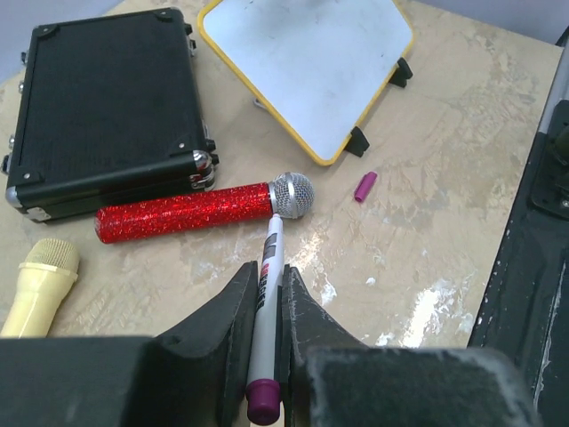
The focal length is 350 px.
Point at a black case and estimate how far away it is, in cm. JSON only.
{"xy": [111, 132], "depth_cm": 38.0}
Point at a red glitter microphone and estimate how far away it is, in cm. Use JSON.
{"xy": [287, 196], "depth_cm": 35.8}
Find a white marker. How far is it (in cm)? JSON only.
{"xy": [263, 389], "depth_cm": 8.8}
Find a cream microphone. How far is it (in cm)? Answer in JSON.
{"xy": [48, 270], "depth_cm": 31.9}
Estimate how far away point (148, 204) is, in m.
0.365
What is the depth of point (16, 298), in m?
0.313
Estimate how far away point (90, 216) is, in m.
0.396
